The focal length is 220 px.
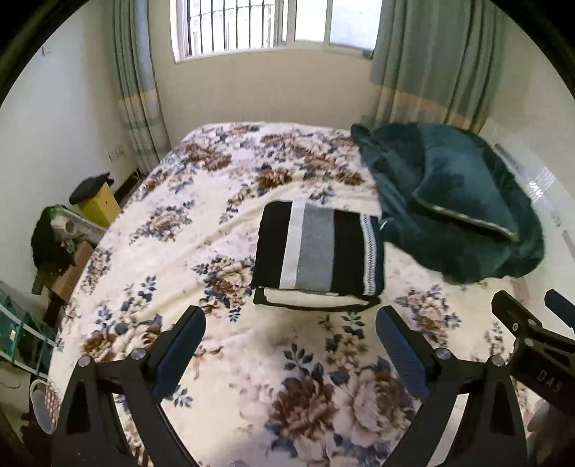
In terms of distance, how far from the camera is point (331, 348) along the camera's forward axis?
1.494 ft

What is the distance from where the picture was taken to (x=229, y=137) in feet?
3.43

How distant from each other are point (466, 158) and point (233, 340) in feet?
3.14

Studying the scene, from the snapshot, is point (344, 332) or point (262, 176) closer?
point (344, 332)

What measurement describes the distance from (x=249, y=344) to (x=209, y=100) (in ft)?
5.13

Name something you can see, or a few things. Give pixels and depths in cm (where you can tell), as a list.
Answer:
- green rack (21,334)
- barred window (251,25)
- floral bedspread (187,230): 64.2 cm
- yellow box (98,204)
- folded garment (318,251): 45.8 cm

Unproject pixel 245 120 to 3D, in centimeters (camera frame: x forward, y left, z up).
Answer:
(136.5, 30.0, 88.0)

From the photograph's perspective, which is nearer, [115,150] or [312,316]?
[312,316]

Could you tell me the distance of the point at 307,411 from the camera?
0.36 m

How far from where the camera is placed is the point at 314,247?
1.516ft

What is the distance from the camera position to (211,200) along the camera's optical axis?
725 mm

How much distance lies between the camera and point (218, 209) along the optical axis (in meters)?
0.70

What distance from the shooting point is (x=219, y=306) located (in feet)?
1.63

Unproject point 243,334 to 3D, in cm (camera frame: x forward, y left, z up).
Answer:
(46.2, 10.0, -20.2)

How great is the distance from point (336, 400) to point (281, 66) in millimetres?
1600

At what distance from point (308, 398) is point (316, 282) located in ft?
0.83

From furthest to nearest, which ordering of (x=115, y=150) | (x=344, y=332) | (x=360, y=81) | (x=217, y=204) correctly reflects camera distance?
(x=115, y=150) > (x=360, y=81) > (x=217, y=204) > (x=344, y=332)

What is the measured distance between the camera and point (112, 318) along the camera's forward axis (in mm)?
438
